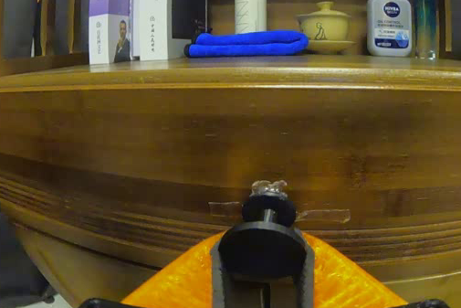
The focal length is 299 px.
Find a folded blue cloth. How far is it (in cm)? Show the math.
Position in the image: (247, 43)
Edges: (187, 46), (307, 42)
Size in the image = √((307 - 187)² + (46 - 42)²) = 120 px
Physical size ≈ 13.7 cm
Distance = focal length × physical size / size in the image = 299 × 13.7 / 120 = 34.1 cm
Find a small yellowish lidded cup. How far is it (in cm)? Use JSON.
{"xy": [324, 26], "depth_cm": 37.5}
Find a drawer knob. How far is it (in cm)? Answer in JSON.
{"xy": [264, 239], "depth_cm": 11.5}
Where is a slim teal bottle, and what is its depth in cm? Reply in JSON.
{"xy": [425, 15], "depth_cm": 36.3}
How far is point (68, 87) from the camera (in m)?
0.153
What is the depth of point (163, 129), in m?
0.150
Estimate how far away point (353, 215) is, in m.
0.151
